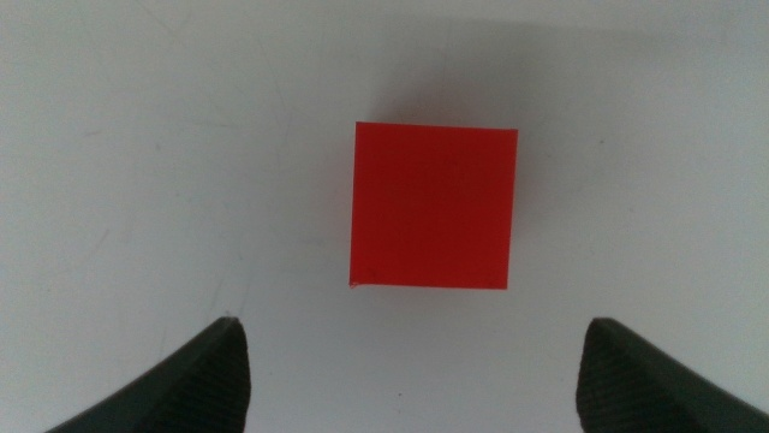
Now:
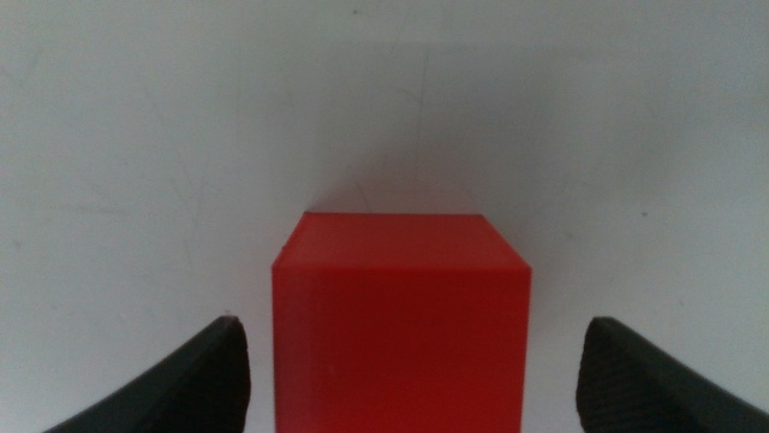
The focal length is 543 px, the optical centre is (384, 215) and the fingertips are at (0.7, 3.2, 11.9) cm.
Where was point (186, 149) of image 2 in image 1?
[283, 84]
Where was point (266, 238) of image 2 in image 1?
[334, 150]
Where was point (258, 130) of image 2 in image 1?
[334, 72]
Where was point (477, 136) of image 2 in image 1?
[483, 82]
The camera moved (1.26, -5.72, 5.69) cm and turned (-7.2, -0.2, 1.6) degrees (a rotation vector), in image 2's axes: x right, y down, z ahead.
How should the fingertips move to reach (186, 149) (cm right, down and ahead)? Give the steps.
Same point in image 1: (283, 84)
Lens distortion: small
Without the rotation = (283, 84) rotated by (7.2, 0.2, -1.6) degrees = (276, 12)
Disparity in y = 12 - 149 = -137 px
Pixels from centre = 12 - 215 = -203 px
Depth = (focal length · move down - pixels from centre · move ahead) / disparity = (543 · (-5.72) - (-203) · 5.69) / (-137) = (-3105.96 - (-1155.07)) / (-137) = -1950.89 / (-137) = 14.2 cm
Right of the camera = (x - centre x) · depth / focal length = (186 - 384) · 14.2 / 543 = -5.2 cm
Down from the camera = (y - centre y) · depth / focal length = (149 - 215) · 14.2 / 543 = -1.7 cm
Offset = (right, down, depth) - fingertips = (-5.2, -1.7, 14.2) - (0.7, 3.2, 11.9) = (-5.9, -4.9, 2.3) cm
If I closed now, would that point be between the fingertips? no
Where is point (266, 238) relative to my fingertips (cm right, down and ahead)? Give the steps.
Same point in image 1: (334, 150)
Lens distortion: small
Without the rotation = (334, 150) rotated by (7.2, 0.2, -1.6) degrees = (332, 81)
Disparity in y = 81 - 238 = -157 px
Pixels from centre = 81 - 215 = -134 px
Depth = (focal length · move down - pixels from centre · move ahead) / disparity = (543 · (-5.72) - (-134) · 5.69) / (-157) = (-3105.96 - (-762.46)) / (-157) = -2343.5 / (-157) = 14.9 cm
Right of the camera = (x - centre x) · depth / focal length = (266 - 384) · 14.9 / 543 = -3.2 cm
Down from the camera = (y - centre y) · depth / focal length = (238 - 215) · 14.9 / 543 = 0.6 cm
Offset = (right, down, depth) - fingertips = (-3.2, 0.6, 14.9) - (0.7, 3.2, 11.9) = (-3.9, -2.6, 3.0) cm
If I closed now, would that point be between the fingertips? no
